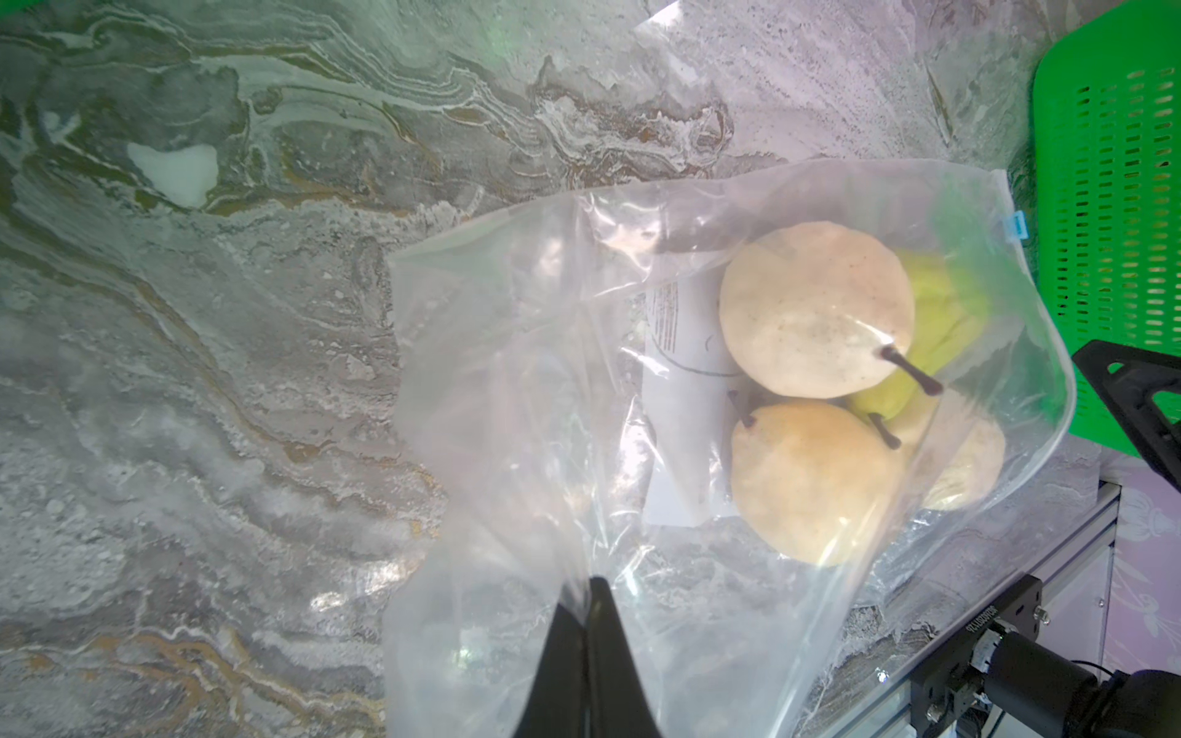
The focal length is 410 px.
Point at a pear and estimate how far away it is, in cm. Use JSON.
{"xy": [814, 467], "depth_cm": 18.1}
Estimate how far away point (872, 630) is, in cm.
32.0
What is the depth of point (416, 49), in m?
0.151
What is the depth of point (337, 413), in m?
0.155
